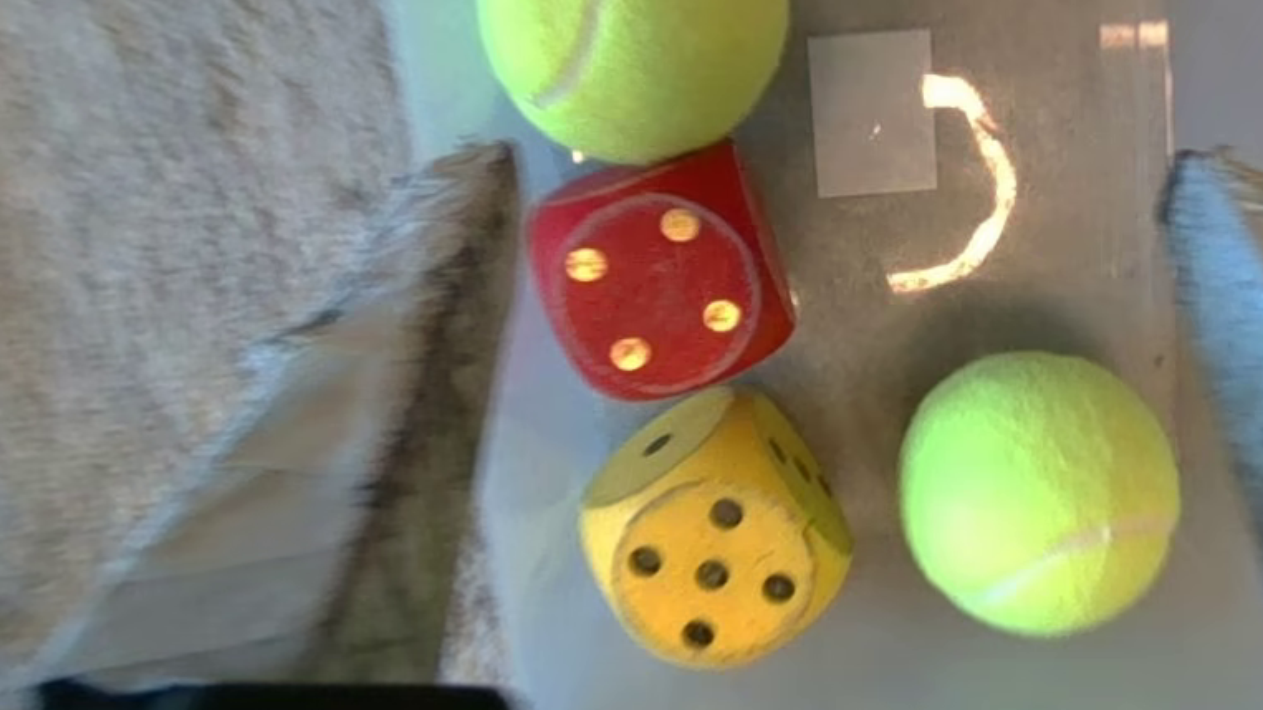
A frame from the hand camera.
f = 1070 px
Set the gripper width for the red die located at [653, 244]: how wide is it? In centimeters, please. about 5.1 centimeters
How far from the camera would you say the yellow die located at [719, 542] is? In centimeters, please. about 24.8 centimeters
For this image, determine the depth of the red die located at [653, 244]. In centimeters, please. about 23.0 centimeters
